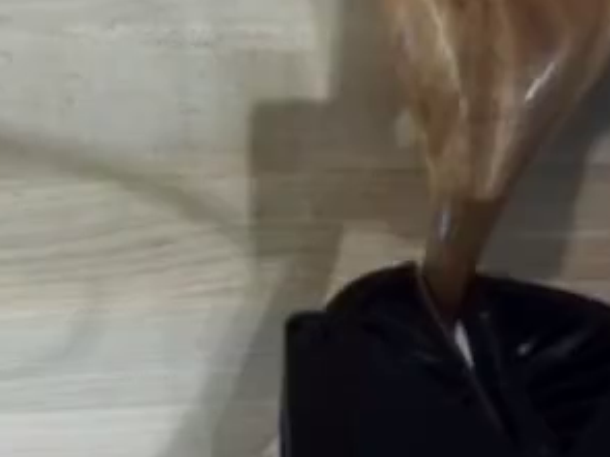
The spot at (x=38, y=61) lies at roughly 21 centimeters from the camera.
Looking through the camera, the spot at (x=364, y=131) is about 23 centimeters away.
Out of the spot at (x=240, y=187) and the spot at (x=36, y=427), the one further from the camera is the spot at (x=36, y=427).
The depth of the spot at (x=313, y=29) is 21 centimeters.
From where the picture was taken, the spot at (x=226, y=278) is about 25 centimeters away.
